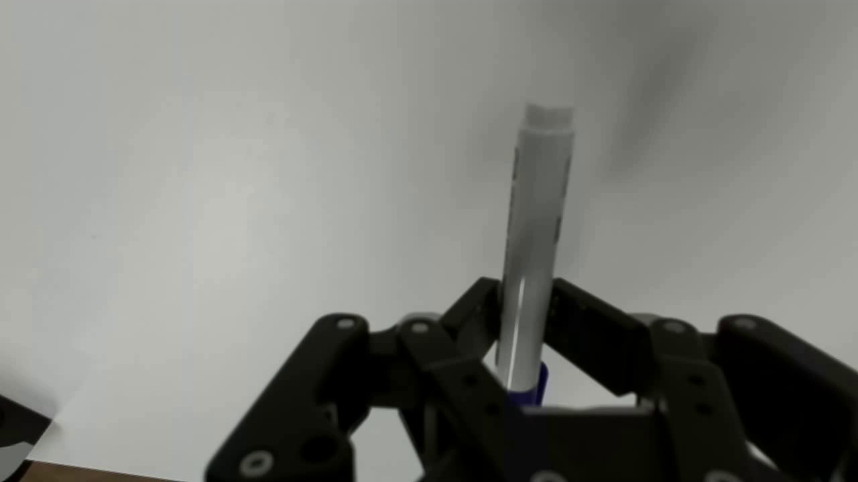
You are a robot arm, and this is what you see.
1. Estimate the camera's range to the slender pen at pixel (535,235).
about 14.4 cm
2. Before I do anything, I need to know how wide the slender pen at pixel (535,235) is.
about 1.5 cm
